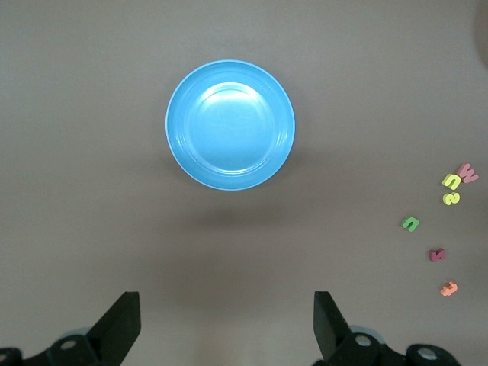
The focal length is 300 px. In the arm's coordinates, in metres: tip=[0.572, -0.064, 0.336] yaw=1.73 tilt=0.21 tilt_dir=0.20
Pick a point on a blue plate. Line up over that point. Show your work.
Blue plate: at (231, 118)
Where the gripper would land: (237, 163)
Offset right in the picture ≈ -0.008 m
Offset up in the picture ≈ 0.072 m
Picture right, in the arm's axes = (cos(yaw), sin(yaw)) = (cos(1.73), sin(1.73)) = (-0.159, 0.987)
Picture up, in the arm's axes = (-sin(yaw), cos(yaw)) = (-0.987, -0.159)
Move = offset right * picture right + offset up * picture up = -0.008 * (-0.159, 0.987) + 0.072 * (-0.987, -0.159) = (-0.070, -0.019) m
Target = tip + move = (0.572, -0.064) + (-0.070, -0.019) = (0.502, -0.083) m
Length of the move = sqrt((-0.070)^2 + (-0.019)^2) = 0.073 m
Already lined up (within 0.02 m)? 0.073 >= 0.02, so no
